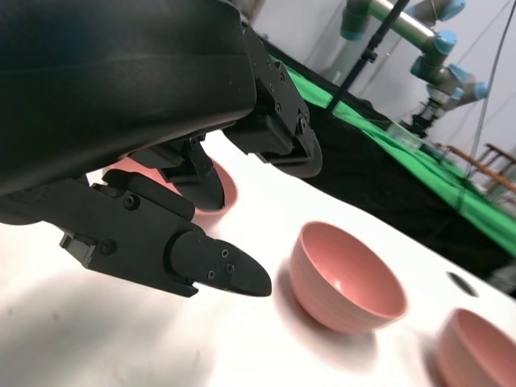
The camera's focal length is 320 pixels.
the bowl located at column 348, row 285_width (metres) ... 0.100
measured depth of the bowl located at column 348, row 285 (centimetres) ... 35.4
